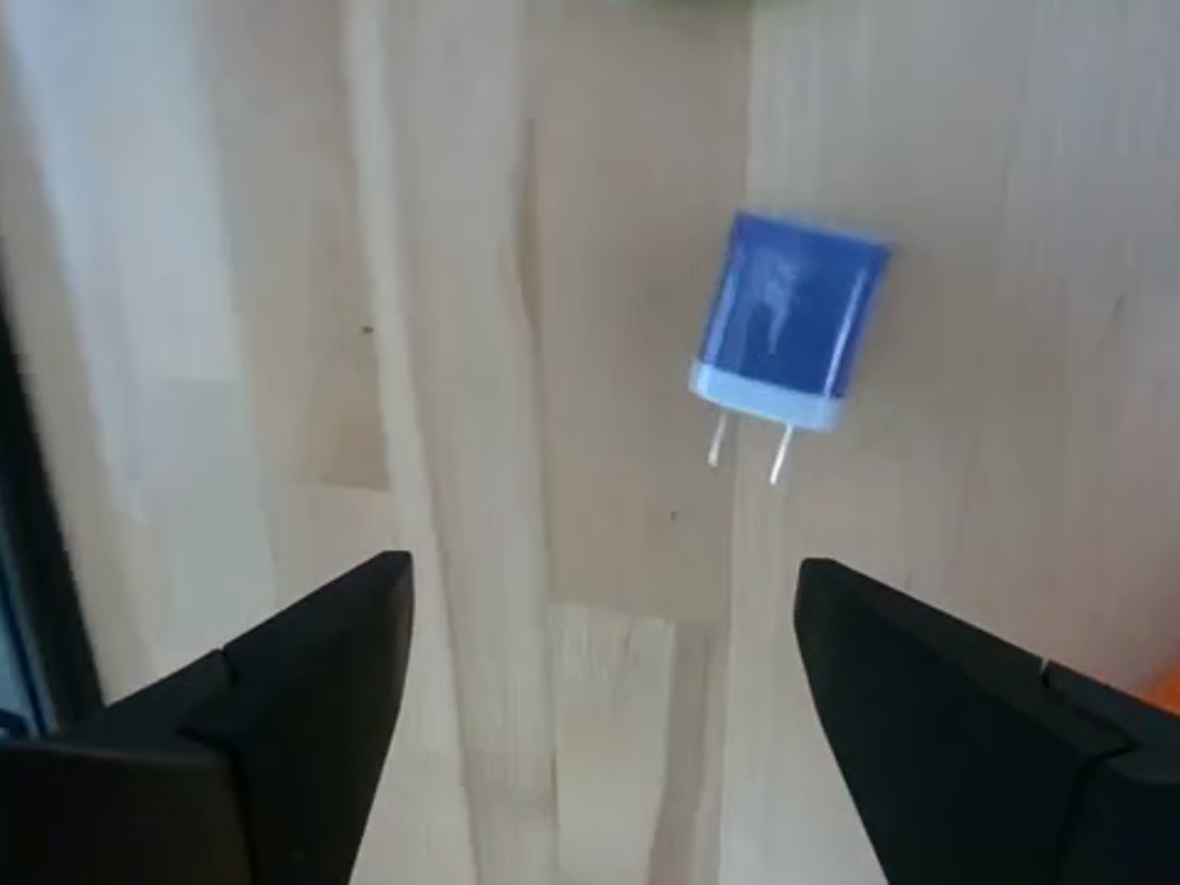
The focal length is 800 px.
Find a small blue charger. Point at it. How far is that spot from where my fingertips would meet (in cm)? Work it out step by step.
Where the fingertips would meet: pixel (602, 589), depth ≈ 11.0 cm
Small blue charger: pixel (787, 313), depth ≈ 13.8 cm
Forward = object depth - fingertip depth = 13.8 - 11.0 = 2.8 cm
Right of the fingertips ≈ 3.5 cm
Down from the fingertips ≈ -4.3 cm
Straight-line distance = √(forward² + right² + down²) = √(2.8² + 3.5² + (-4.3)²) = 6.2 cm
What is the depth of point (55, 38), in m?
0.22
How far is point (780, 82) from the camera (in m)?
0.15
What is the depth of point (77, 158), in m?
0.23
